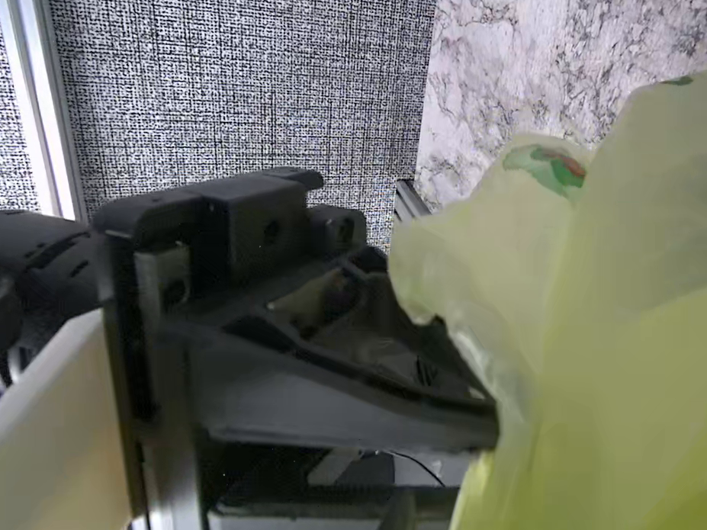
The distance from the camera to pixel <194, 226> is 13.0 centimetres.
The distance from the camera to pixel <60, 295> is 17.0 centimetres.
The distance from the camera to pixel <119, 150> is 64.5 centimetres.
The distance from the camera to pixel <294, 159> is 69.3 centimetres.
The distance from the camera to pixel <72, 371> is 12.2 centimetres.
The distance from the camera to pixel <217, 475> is 12.9 centimetres.
